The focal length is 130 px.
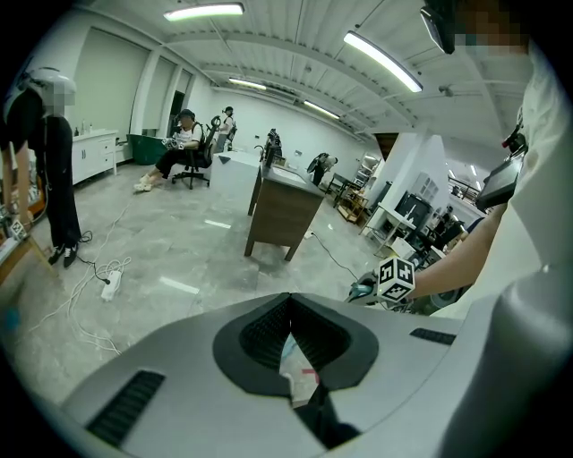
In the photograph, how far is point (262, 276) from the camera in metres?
1.08

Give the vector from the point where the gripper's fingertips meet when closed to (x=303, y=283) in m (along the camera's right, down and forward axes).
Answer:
(0.140, 0.463, 1.068)

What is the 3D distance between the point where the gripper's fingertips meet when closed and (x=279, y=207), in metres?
0.88

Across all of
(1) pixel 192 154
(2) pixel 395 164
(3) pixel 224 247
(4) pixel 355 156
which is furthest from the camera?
(4) pixel 355 156

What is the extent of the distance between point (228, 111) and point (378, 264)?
14.673 feet

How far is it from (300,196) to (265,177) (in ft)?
0.92

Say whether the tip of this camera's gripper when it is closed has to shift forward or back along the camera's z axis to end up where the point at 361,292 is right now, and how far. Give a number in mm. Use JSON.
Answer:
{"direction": "forward", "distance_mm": 233}

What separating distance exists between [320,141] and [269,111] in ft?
7.20

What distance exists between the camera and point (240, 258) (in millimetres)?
1153

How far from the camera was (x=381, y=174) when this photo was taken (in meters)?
3.00

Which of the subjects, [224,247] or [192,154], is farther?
[192,154]

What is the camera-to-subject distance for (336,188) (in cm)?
447.6

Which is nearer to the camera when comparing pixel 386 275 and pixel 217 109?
pixel 386 275

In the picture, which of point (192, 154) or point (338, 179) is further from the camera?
point (338, 179)

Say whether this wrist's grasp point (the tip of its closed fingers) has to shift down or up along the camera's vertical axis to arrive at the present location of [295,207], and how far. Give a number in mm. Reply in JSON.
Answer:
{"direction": "up", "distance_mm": 192}

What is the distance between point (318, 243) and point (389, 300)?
1577 mm

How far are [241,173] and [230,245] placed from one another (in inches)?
47.58

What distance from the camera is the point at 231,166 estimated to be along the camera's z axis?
1.85 metres

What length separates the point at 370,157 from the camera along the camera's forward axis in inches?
188.42

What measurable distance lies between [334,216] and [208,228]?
2.58m

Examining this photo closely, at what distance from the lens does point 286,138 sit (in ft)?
15.05

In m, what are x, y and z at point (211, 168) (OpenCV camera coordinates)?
(-1.182, -0.906, 1.858)

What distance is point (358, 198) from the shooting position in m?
3.23

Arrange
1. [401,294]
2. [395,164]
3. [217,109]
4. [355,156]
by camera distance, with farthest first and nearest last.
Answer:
1. [355,156]
2. [217,109]
3. [395,164]
4. [401,294]

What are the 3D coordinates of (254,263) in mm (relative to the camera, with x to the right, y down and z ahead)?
(-294, 329, 1168)

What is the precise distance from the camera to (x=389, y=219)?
2.24 metres

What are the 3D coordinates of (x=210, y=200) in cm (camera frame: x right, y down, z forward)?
(-108.3, -36.5, 174.7)
